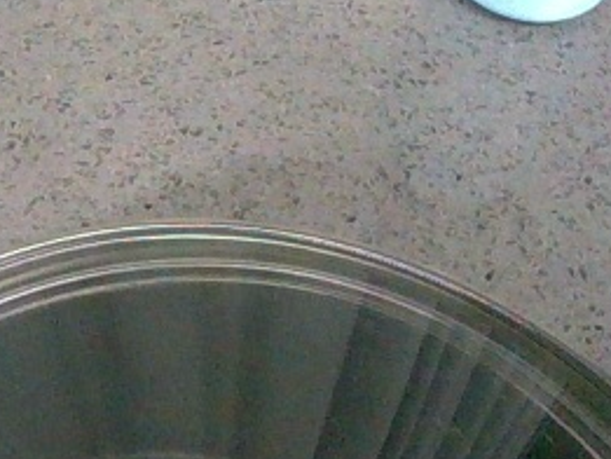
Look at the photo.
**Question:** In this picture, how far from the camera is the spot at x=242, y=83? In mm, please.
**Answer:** roughly 296 mm

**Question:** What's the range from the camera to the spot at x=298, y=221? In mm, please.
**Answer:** roughly 267 mm

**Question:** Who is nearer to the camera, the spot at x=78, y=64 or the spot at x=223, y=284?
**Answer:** the spot at x=223, y=284

